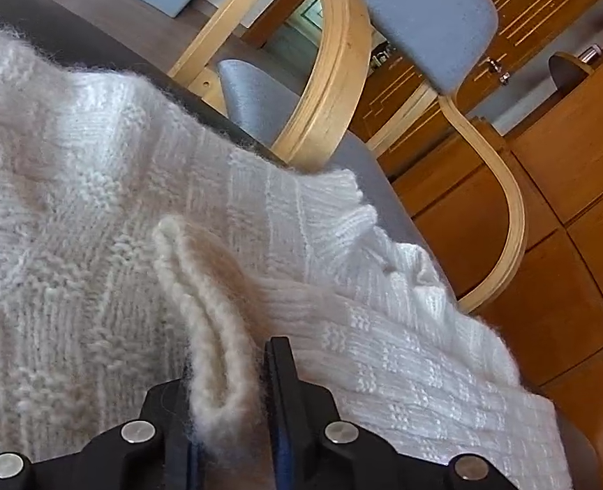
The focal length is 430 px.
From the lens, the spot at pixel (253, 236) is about 17.2 centimeters away.
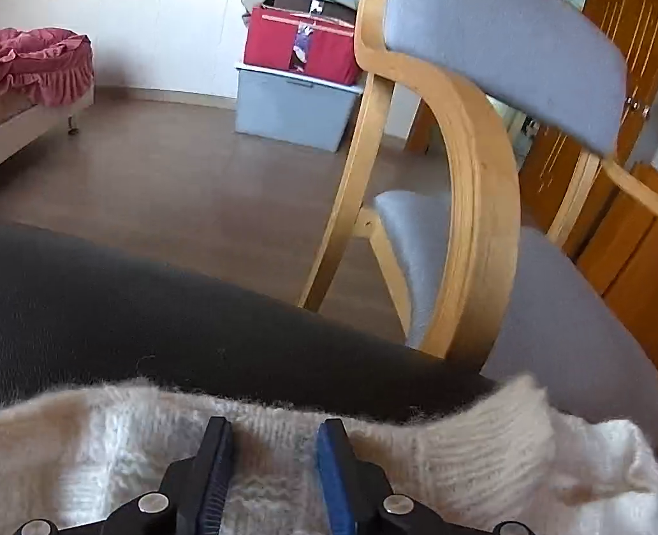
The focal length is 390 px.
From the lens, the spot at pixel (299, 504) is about 10.0 centimeters away.
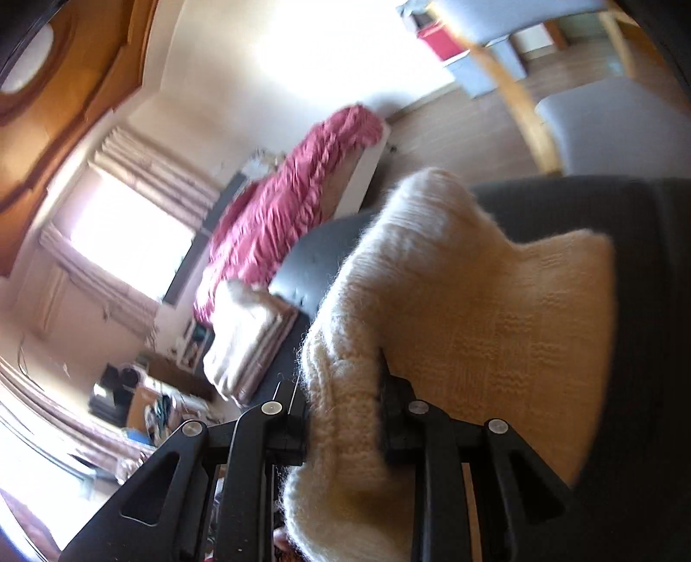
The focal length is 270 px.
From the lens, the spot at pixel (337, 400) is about 7.9 centimeters away.
